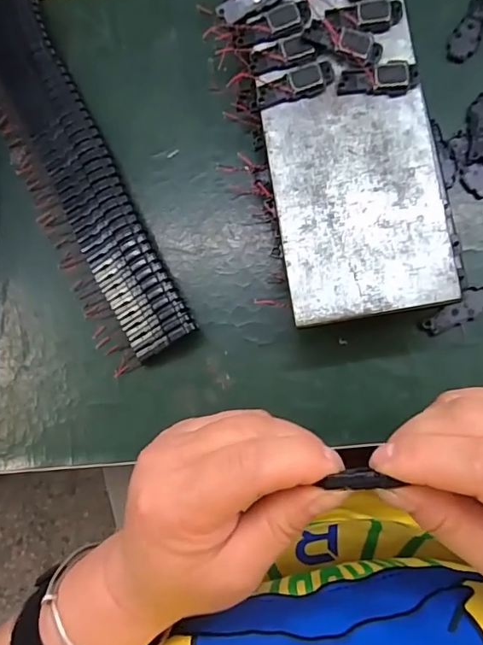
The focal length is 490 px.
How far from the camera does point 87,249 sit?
0.291m

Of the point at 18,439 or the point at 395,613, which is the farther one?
the point at 18,439

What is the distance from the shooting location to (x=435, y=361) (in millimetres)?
268

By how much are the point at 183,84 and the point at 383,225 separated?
159mm

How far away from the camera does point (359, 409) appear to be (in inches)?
10.61

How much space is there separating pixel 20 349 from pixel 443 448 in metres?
0.240

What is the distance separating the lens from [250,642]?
0.214m

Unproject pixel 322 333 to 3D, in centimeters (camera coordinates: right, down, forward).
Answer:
(4.6, 0.7, 27.9)

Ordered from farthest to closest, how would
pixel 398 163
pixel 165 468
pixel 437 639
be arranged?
pixel 398 163
pixel 437 639
pixel 165 468

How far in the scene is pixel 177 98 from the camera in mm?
314

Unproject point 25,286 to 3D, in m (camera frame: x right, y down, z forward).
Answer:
(-0.130, -0.021, 0.300)

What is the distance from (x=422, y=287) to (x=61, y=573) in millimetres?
225

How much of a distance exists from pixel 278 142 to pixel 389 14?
0.082 metres

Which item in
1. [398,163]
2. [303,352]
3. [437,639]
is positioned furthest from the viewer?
[303,352]

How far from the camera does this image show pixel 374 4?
259 millimetres

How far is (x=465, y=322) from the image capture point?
270 millimetres

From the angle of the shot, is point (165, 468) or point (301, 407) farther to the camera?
point (301, 407)

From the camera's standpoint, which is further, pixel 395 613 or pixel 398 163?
pixel 398 163

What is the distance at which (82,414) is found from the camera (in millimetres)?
278

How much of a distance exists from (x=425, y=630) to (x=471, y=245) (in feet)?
0.650

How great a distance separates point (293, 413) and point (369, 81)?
0.568 feet

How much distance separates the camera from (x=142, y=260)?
0.283 m

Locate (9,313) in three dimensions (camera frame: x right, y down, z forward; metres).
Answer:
(-0.140, -0.004, 0.300)
